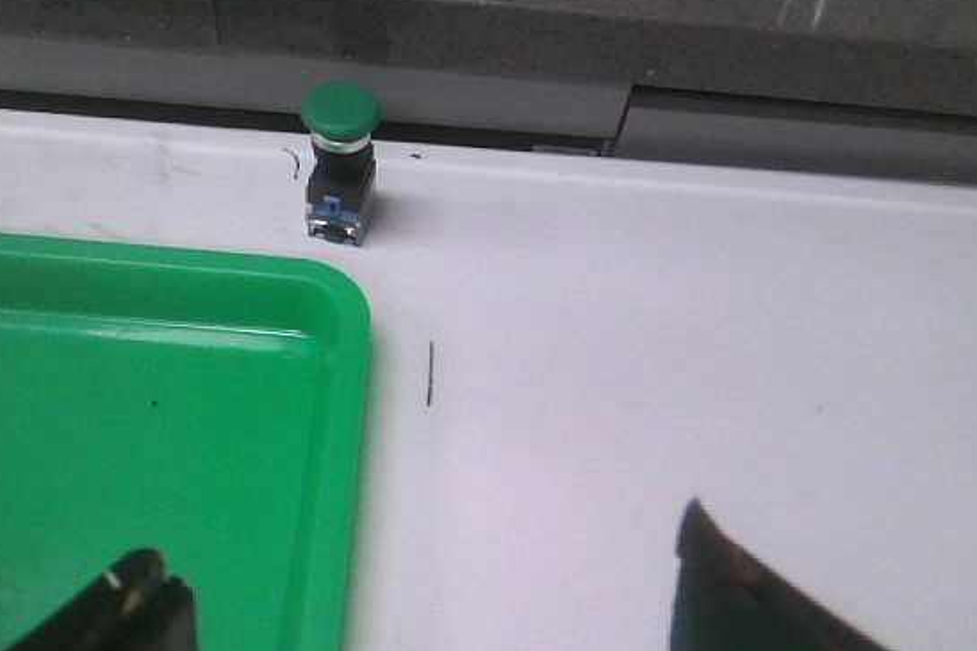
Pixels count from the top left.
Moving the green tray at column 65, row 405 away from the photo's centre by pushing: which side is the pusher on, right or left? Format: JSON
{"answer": "right"}
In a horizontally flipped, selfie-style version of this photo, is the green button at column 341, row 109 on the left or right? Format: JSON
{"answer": "right"}
